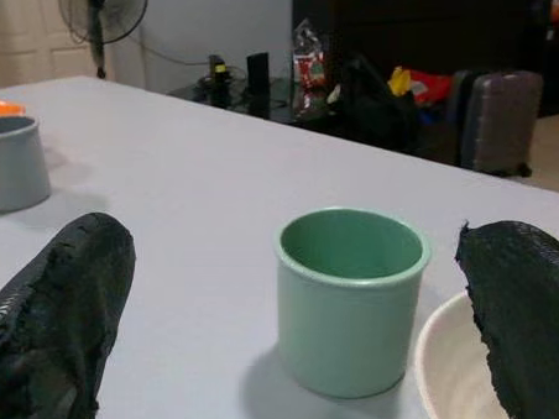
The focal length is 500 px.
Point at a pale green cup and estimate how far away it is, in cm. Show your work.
Position in the image: (353, 263)
Opposite edges: (322, 392), (362, 211)
Size in pixels = √((362 - 322)² + (392 - 211)²) = 185 px
Actual size ≈ 10.3 cm
Distance = focal length × actual size / size in pixels = 500 × 10.3 / 185 = 27.8 cm
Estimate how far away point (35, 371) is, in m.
0.061
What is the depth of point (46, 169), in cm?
51.1
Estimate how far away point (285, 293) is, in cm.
25.9
